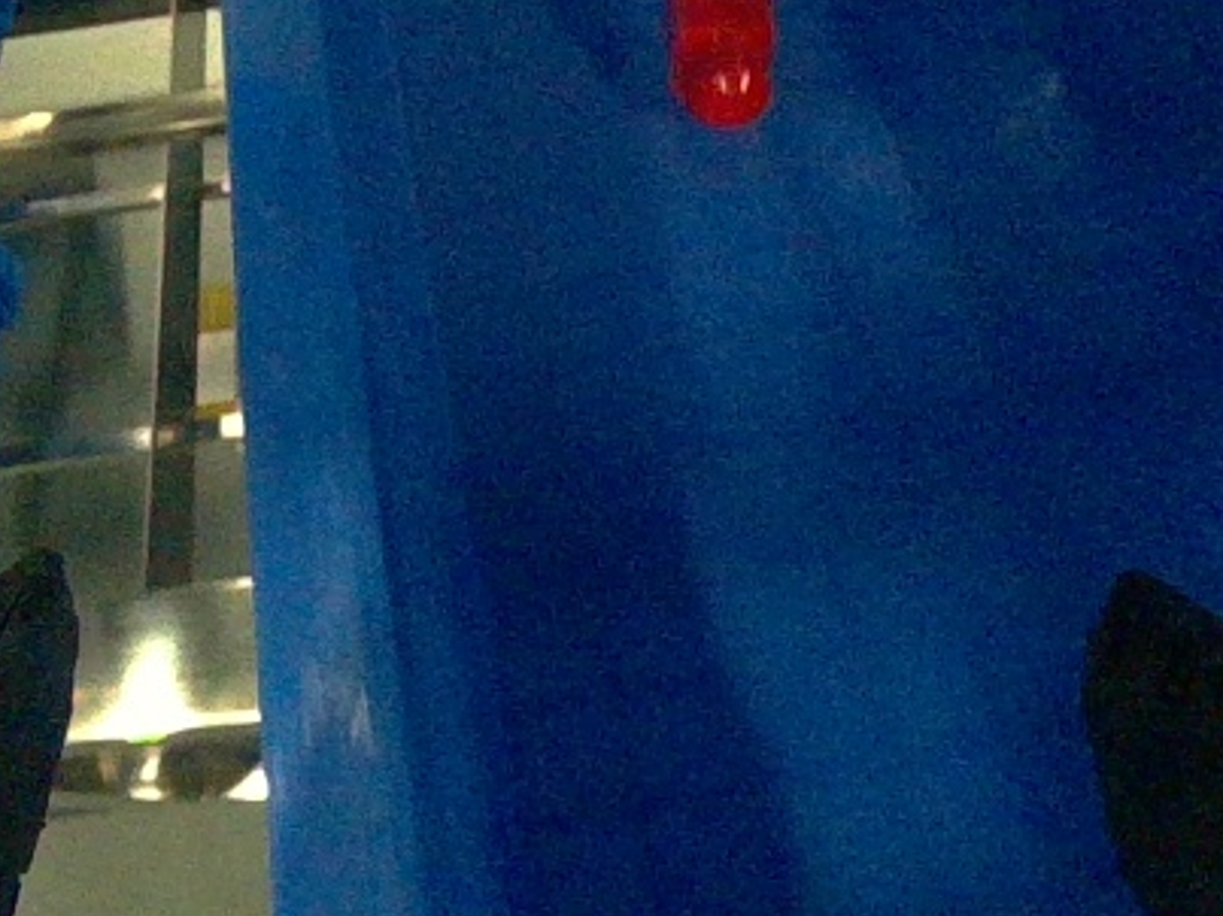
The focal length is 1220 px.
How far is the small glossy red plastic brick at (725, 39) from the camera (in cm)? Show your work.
Actual size ≈ 3.5 cm
Edges: (669, 39), (778, 39)
Size in pixels = 778 - 669 = 109 px
Depth = focal length * actual size / size in pixels = 1220 * 3.5 / 109 = 39.2 cm
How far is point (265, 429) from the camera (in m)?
0.169
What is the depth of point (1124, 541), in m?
0.321
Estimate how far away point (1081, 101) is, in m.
0.403
